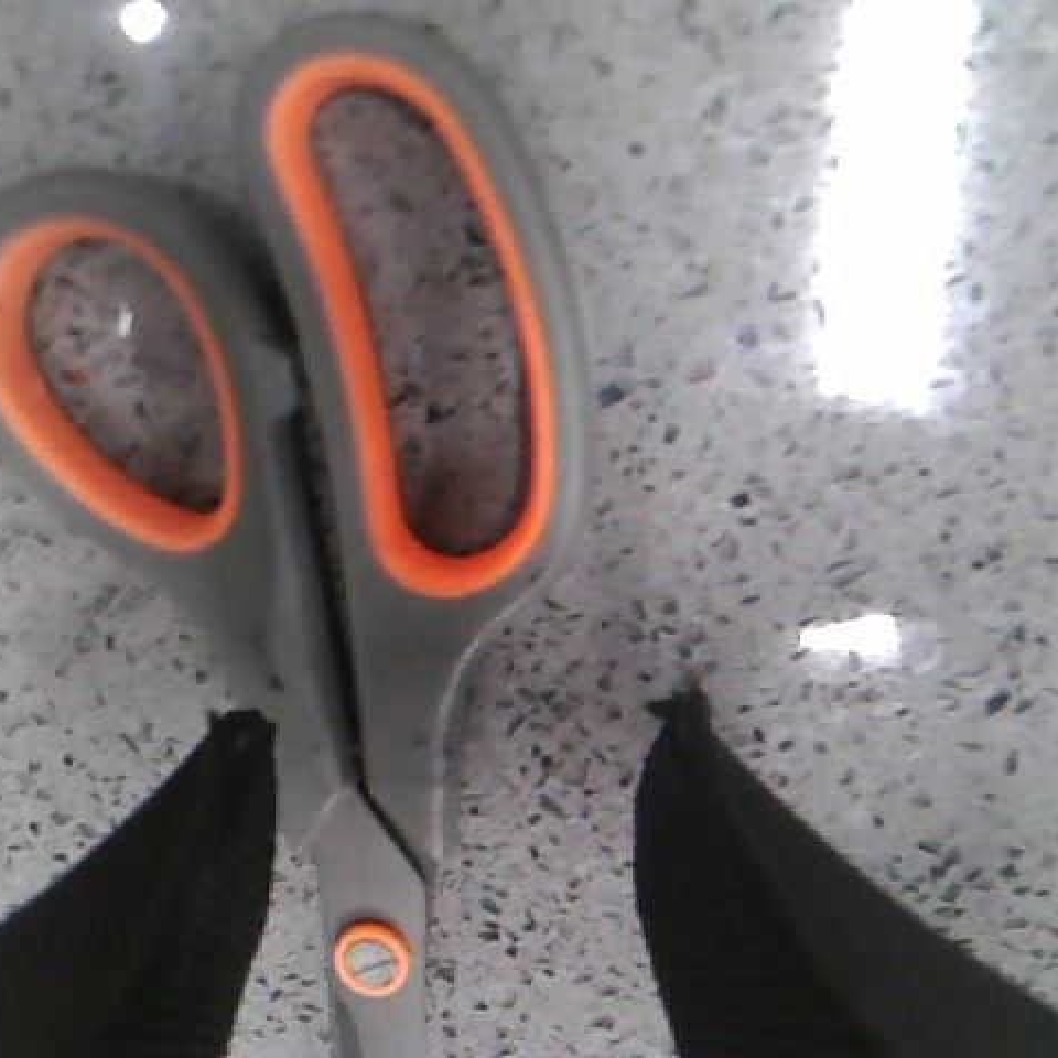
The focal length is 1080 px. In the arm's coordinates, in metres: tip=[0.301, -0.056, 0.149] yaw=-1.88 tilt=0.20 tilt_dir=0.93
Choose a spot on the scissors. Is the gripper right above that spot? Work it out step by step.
Scissors: pixel (355, 662)
Going straight down, the gripper lands at: (501, 659)
Gap right in the picture ≈ -0.017 m
Gap up in the picture ≈ 0.002 m
Picture right, in the arm's axes = (cos(yaw), sin(yaw)) = (cos(-1.88), sin(-1.88)) = (-0.304, -0.953)
Picture up, in the arm's axes = (-sin(yaw), cos(yaw)) = (0.953, -0.304)
Move = gap right · picture right + gap up · picture up = -0.017 · (-0.304, -0.953) + 0.002 · (0.953, -0.304) = (0.007, 0.016) m
Target = tip + move = (0.301, -0.056) + (0.007, 0.016) = (0.308, -0.040) m
Distance to move = √(0.007² + 0.016²) = 0.017 m
Lined up (within 0.02 m)? 0.017 < 0.02, so yes
